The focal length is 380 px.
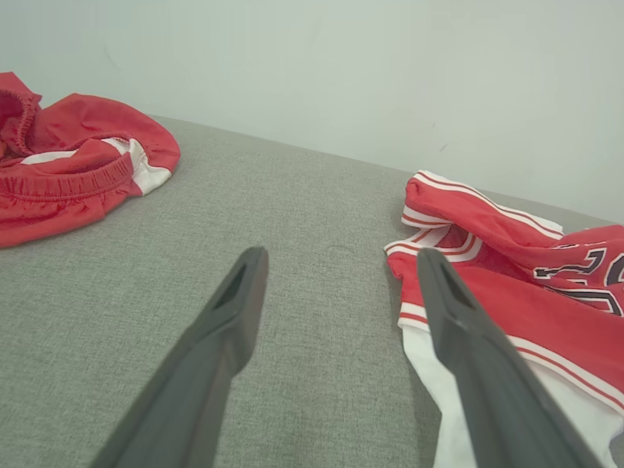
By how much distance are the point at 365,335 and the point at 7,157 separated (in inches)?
12.74

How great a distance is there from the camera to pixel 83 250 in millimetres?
245

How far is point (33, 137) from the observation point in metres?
0.329

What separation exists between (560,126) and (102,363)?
777 mm

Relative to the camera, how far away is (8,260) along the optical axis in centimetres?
22.9

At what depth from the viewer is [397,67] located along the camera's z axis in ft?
2.005

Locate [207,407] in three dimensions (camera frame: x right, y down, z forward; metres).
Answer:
(-0.019, 0.032, 0.068)

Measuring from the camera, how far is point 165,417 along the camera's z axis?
0.062m

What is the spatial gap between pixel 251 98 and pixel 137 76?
0.187 meters

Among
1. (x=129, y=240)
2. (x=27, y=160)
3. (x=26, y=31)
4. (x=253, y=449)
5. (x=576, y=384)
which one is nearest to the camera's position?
(x=253, y=449)

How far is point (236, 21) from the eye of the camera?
58.0 centimetres

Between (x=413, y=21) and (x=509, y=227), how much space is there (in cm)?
42.5

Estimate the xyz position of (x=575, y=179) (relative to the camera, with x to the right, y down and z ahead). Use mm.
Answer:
(524, -109, 703)

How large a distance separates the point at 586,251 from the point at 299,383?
0.832 ft

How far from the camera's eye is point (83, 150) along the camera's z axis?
290 millimetres

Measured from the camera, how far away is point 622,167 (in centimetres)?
69.0

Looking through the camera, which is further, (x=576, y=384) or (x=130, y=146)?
(x=130, y=146)

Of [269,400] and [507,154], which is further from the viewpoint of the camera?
[507,154]

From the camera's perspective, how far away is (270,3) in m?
0.569

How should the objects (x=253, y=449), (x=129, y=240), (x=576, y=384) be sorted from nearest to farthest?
(x=253, y=449)
(x=576, y=384)
(x=129, y=240)

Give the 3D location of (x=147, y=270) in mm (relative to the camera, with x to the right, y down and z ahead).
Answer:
(-106, 24, 241)

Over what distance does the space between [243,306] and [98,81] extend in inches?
27.11

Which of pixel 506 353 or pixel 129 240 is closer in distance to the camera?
pixel 506 353
